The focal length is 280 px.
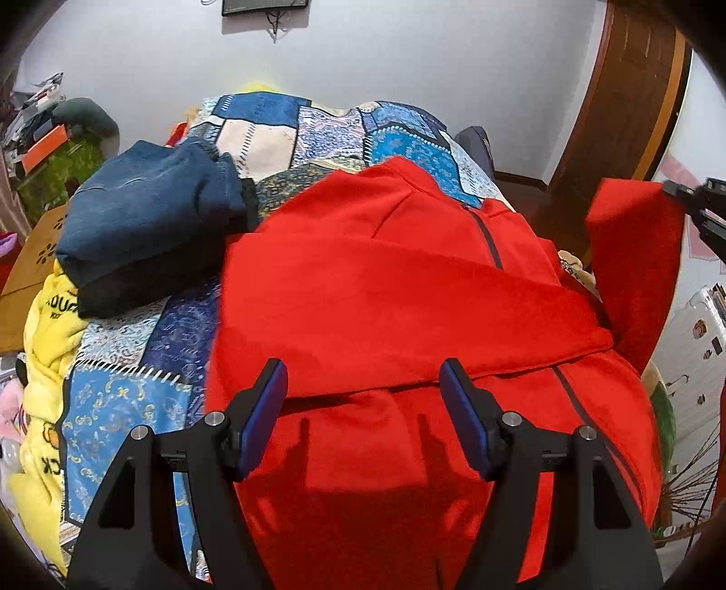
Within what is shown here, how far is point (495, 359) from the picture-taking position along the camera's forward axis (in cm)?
20.3

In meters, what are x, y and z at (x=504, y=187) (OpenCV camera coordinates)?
(0.973, -0.727, 1.663)

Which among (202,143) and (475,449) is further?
(202,143)

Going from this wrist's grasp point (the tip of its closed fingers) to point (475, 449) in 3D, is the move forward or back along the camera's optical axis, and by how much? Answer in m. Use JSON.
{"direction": "back", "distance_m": 0.061}

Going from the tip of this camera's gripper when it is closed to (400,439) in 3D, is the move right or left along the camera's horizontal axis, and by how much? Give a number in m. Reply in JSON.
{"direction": "right", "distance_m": 0.021}

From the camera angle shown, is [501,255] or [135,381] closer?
[135,381]

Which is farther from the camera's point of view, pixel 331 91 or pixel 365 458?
pixel 331 91

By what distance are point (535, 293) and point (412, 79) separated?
1386mm

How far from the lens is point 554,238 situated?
1.40 meters

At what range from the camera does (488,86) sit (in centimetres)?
116.0

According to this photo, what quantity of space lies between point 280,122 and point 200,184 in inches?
16.08

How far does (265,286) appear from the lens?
228mm

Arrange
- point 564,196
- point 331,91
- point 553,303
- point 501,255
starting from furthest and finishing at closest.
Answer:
1. point 564,196
2. point 331,91
3. point 501,255
4. point 553,303

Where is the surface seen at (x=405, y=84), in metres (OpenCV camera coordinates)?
(0.215, -1.073, 1.136)

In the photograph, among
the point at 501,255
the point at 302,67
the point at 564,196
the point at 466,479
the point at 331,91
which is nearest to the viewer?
the point at 466,479

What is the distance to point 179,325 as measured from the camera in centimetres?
25.2

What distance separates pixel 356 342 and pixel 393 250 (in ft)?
0.36

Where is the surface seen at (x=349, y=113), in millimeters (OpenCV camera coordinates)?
(-37, -460, 609)

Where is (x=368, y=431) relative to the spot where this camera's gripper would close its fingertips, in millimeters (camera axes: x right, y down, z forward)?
(3, 47, 18)

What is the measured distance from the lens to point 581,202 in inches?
55.72

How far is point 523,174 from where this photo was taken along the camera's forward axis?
172.7 cm

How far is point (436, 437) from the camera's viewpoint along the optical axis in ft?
0.49

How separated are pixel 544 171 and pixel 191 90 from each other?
241.4 centimetres

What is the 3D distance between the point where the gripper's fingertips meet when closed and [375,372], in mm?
50

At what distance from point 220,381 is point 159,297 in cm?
19.1

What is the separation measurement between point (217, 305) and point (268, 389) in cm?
22.8

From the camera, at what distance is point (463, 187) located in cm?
54.0
